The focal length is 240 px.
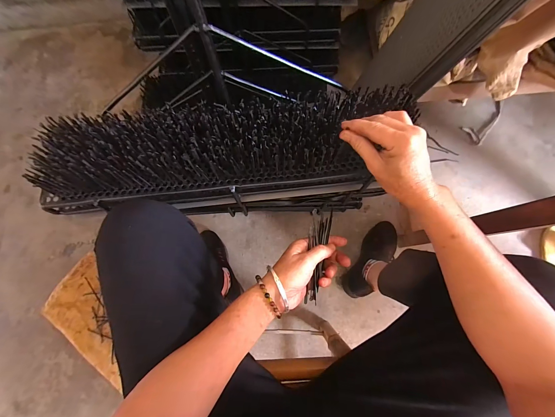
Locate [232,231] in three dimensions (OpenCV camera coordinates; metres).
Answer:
(-0.148, 0.076, 0.796)

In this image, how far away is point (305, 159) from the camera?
15.28 inches

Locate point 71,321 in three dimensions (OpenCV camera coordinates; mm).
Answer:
(-614, 338, 724)

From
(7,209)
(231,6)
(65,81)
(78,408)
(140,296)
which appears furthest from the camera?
(65,81)

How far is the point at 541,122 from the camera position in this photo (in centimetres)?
88.9

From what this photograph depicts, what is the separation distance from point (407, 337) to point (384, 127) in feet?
1.051

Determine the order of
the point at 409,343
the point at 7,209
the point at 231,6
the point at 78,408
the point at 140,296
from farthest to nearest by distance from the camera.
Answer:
the point at 7,209
the point at 78,408
the point at 231,6
the point at 409,343
the point at 140,296

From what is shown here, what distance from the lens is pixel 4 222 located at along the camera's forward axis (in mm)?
810

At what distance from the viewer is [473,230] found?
0.264 m

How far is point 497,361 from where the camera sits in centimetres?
24.7

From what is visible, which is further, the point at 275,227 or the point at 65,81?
the point at 65,81

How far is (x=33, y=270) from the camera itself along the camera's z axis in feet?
2.571

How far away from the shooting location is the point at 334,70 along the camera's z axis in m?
0.856

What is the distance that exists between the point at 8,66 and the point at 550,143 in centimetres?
208.5

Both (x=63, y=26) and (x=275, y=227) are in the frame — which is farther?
(x=63, y=26)

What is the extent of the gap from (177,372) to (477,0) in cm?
63.6

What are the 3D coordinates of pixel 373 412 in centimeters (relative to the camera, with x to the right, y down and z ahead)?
(13.2, 28.1, 33.4)

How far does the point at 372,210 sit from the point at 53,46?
1.482 m

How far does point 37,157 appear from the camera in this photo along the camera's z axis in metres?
0.352

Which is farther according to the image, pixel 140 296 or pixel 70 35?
pixel 70 35

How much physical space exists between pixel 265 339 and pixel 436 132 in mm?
913

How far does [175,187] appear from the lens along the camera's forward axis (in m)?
0.382

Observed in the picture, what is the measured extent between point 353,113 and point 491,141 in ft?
2.686
